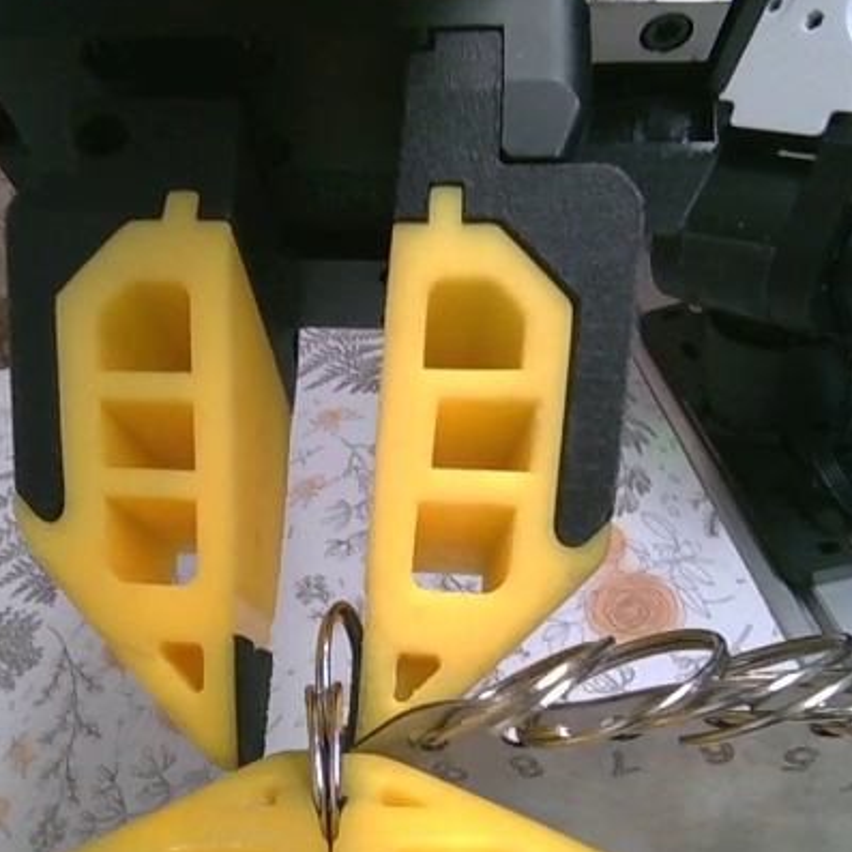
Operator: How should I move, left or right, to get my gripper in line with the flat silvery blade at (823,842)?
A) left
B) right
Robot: B
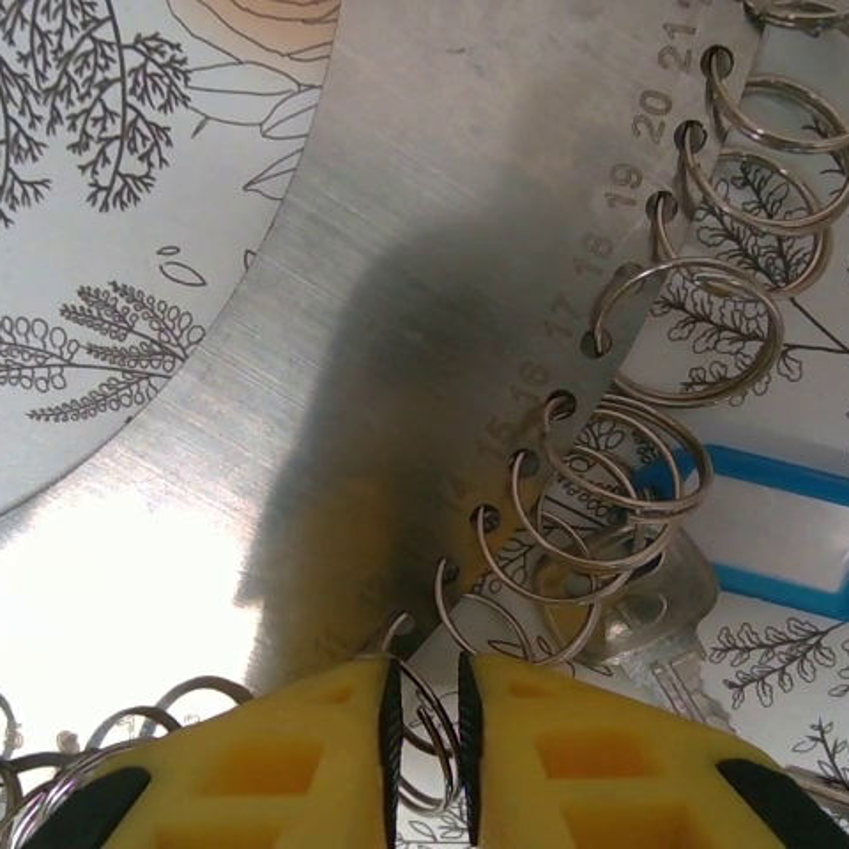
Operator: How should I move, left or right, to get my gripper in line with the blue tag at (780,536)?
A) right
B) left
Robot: A
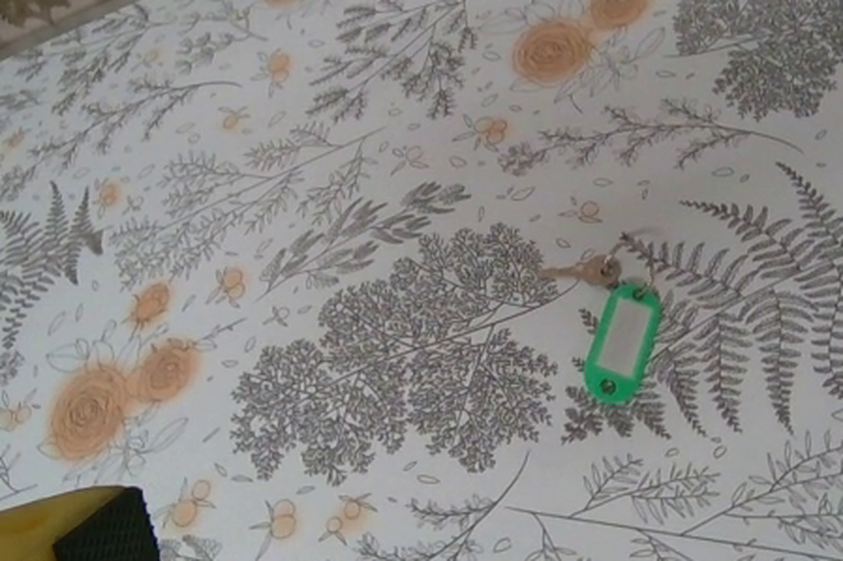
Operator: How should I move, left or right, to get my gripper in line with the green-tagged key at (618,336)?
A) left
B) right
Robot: B
